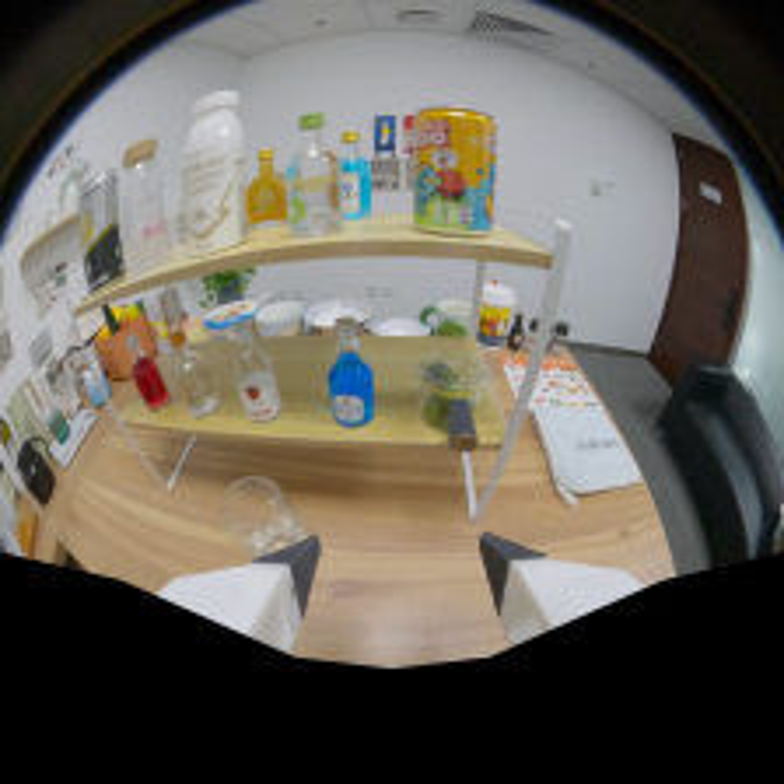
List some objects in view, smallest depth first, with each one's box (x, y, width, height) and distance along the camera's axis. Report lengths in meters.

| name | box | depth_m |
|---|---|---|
| yellow beverage can | [413, 108, 84, 126] | 0.134 |
| clear glass bottle | [287, 112, 56, 126] | 0.163 |
| blue liquid bottle | [340, 133, 31, 87] | 0.227 |
| clear glass bottle | [245, 150, 42, 78] | 0.248 |
| glass pot with handle | [420, 354, 70, 98] | 0.249 |
| clear glass bottle | [234, 329, 50, 95] | 0.251 |
| blue liquid bottle | [329, 318, 45, 109] | 0.251 |
| clear glass bottle | [172, 329, 48, 91] | 0.263 |
| red liquid bottle | [126, 336, 42, 74] | 0.273 |
| clear drinking glass | [220, 476, 88, 80] | 0.285 |
| two-tier wooden shelf rack | [74, 214, 496, 308] | 0.372 |
| white drawstring bag | [532, 406, 108, 98] | 0.423 |
| green potted plant | [200, 266, 56, 42] | 1.258 |

